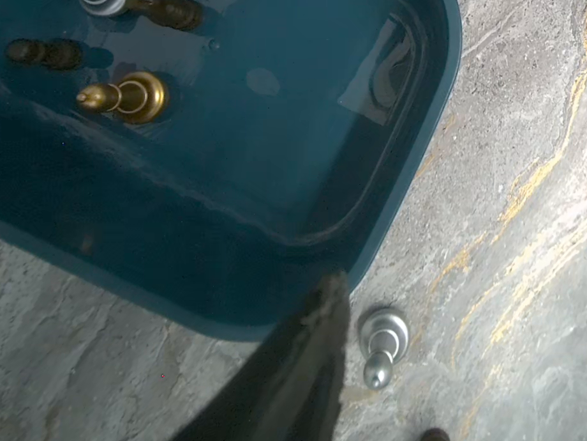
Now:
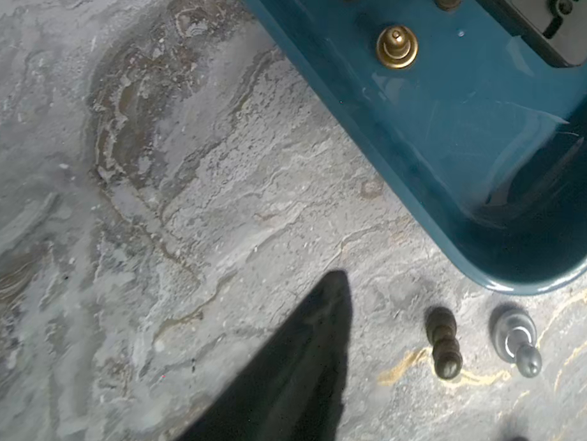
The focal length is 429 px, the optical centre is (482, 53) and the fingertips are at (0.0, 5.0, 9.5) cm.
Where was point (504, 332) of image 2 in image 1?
[367, 338]
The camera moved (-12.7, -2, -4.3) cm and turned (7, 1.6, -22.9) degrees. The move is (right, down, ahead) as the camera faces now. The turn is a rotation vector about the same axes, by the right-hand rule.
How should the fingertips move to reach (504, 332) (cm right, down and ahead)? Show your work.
In image 1: (367, 338)
Lens distortion: small
With the camera's turn undone = (367, 338) rotated by (-7, -1.6, 22.9) degrees = (220, 344)
Parallax in x = 220 - 504 = -284 px
Pixels from centre = 220 - 482 = -262 px
Depth = (focal length · move right - pixels from centre · move ahead) / parallax = (429 · (-12.7) - (-262) · (-4.3)) / (-284) = (-5448.3 - 1126.6) / (-284) = -6574.9 / (-284) = 23.2 cm
Right of the camera ≈ 1.2 cm
Down from the camera ≈ 14.2 cm
From the fingertips = (right, down, depth) - fingertips = (1.2, 14.2, 23.2) - (0.0, 5.0, 9.5) = (1.2, 9.2, 13.7) cm
Between the fingers? no
